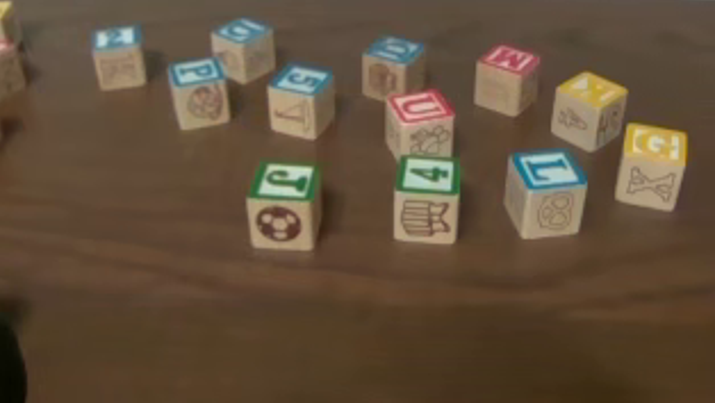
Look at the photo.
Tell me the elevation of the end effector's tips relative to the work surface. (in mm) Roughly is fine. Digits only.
167
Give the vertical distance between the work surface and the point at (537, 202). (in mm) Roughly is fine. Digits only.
23
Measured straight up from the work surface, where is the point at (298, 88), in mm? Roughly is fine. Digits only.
31
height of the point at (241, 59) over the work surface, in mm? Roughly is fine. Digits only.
18
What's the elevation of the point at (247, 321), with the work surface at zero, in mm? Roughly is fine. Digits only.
0
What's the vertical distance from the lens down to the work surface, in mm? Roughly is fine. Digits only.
246
